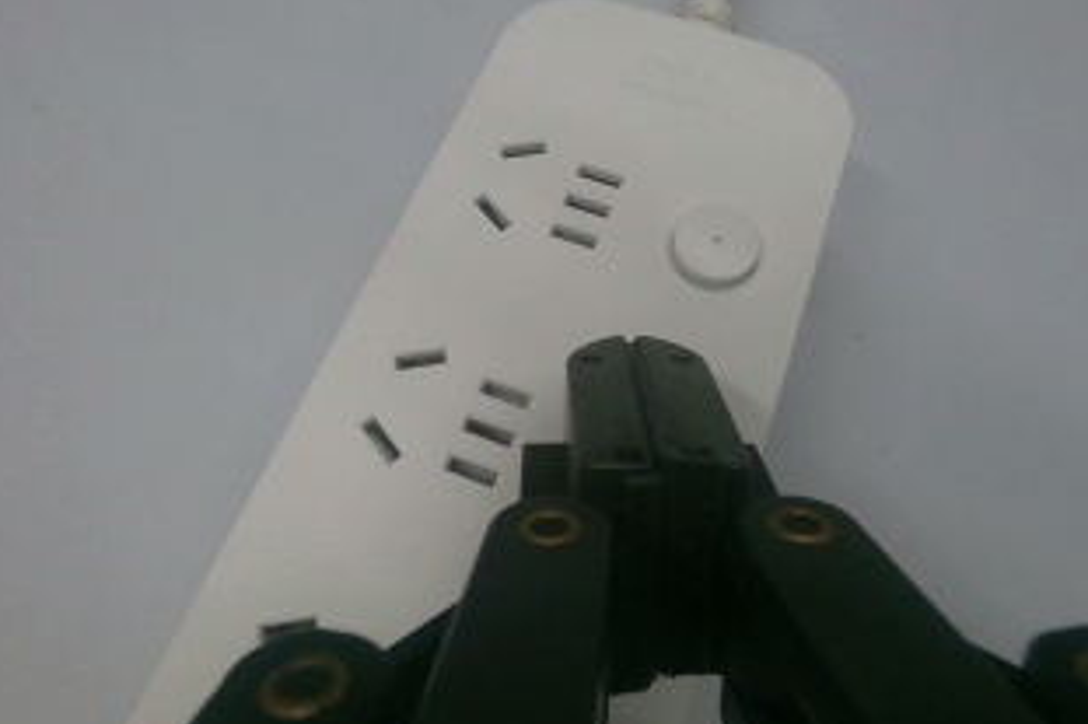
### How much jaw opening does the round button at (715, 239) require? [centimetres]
Around 1.4 cm.

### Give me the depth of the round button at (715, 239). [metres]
Around 0.123 m.

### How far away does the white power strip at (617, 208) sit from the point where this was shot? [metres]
Around 0.126 m.

